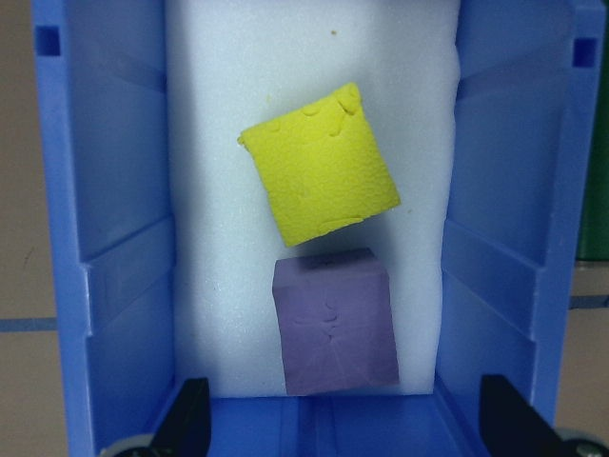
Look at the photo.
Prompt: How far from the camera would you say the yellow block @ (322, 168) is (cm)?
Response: 20.7 centimeters

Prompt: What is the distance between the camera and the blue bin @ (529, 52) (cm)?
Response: 18.6 centimeters

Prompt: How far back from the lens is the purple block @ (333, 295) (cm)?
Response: 22.3 centimeters

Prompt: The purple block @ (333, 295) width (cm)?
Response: 5.7 centimeters

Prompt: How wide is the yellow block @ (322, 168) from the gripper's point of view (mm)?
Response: 55 millimeters

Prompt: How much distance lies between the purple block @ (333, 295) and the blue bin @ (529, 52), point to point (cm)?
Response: 14.0 centimeters

